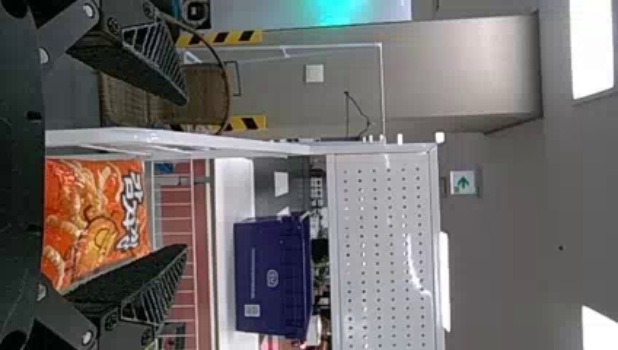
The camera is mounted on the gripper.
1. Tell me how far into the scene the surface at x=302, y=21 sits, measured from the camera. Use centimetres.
Somewhere near 232.8 cm.
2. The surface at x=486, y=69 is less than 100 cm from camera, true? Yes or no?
No
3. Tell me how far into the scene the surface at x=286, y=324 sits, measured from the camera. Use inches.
That's 54.6 in.
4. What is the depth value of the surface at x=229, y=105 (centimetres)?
The depth is 163.5 cm.
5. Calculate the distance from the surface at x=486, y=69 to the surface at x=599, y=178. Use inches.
I get 35.9 in.
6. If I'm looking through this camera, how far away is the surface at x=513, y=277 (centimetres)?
I'd estimate 246.0 cm.
